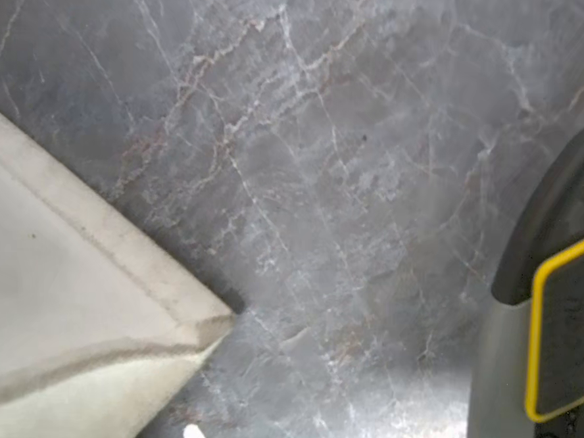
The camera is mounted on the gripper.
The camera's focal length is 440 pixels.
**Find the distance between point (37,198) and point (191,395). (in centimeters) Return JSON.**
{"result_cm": 7.5}

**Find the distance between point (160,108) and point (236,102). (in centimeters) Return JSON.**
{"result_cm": 2.8}

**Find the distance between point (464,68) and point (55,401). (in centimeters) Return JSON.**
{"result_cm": 11.4}

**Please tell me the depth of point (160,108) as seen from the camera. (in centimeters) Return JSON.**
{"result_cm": 15.4}

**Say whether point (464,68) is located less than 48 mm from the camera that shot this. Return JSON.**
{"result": false}

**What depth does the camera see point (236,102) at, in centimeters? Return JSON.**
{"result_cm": 13.8}

